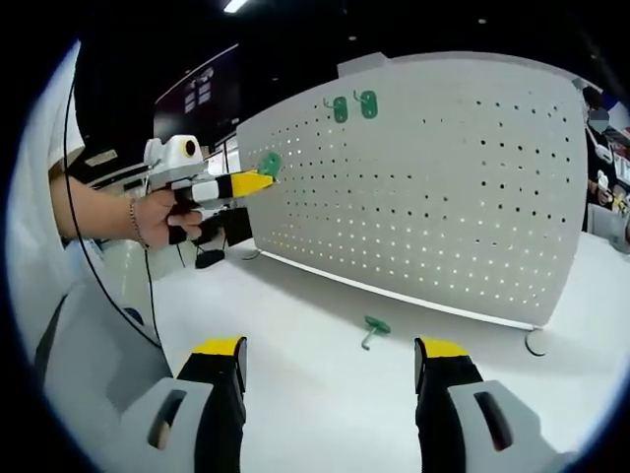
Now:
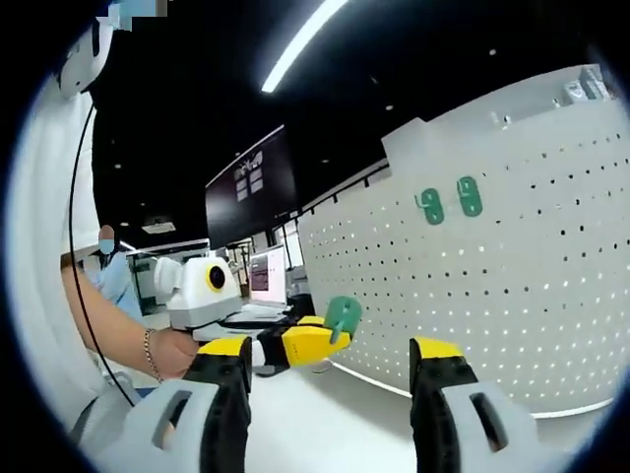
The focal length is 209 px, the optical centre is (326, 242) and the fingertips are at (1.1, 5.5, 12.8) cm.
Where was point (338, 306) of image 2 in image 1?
[266, 160]
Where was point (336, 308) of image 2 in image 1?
[265, 161]
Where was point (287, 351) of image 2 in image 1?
[233, 184]
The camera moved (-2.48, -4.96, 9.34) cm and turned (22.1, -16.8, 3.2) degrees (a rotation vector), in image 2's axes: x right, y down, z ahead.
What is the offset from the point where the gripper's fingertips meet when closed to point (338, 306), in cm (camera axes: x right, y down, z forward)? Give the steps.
In image 1: (266, 160)
Lens distortion: too large to triangulate
Depth by eye ~ 15.0 cm
Right of the camera ~ 0.9 cm
Down from the camera ~ 4.8 cm
From the fingertips = (right, down, depth) - fingertips = (0.9, 4.8, 15.0) - (1.1, 5.5, 12.8) = (-0.2, -0.7, 2.2) cm
Between the fingers? no
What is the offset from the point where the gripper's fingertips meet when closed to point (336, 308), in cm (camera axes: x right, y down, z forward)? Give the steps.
In image 1: (265, 161)
Lens distortion: too large to triangulate
Depth by eye ~ 15.0 cm
Right of the camera ~ 0.7 cm
Down from the camera ~ 5.0 cm
From the fingertips = (right, down, depth) - fingertips = (0.7, 5.0, 15.0) - (1.1, 5.5, 12.8) = (-0.4, -0.5, 2.2) cm
Between the fingers? no
